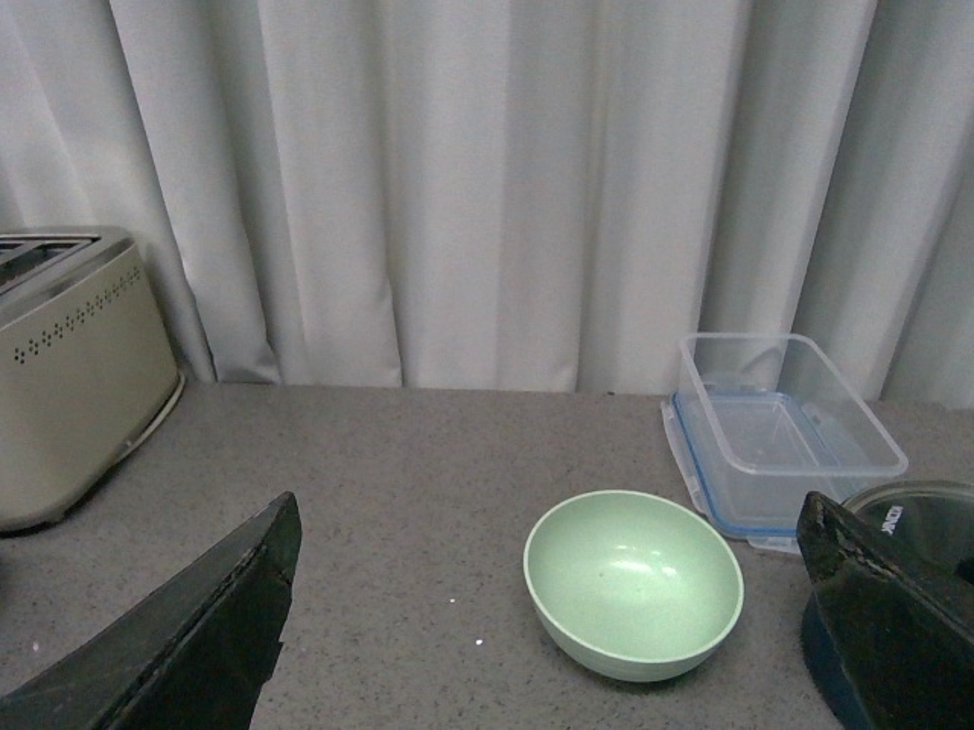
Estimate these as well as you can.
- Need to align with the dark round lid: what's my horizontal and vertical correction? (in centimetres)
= 28.2 to the right and 21.5 down
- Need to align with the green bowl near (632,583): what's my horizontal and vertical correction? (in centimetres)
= 9.4 to the right and 27.5 down
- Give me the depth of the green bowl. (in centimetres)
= 42.9
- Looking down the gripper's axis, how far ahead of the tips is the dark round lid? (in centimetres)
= 21.6
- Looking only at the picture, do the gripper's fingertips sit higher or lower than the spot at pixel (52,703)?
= higher
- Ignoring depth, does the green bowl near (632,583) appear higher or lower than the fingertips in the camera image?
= lower
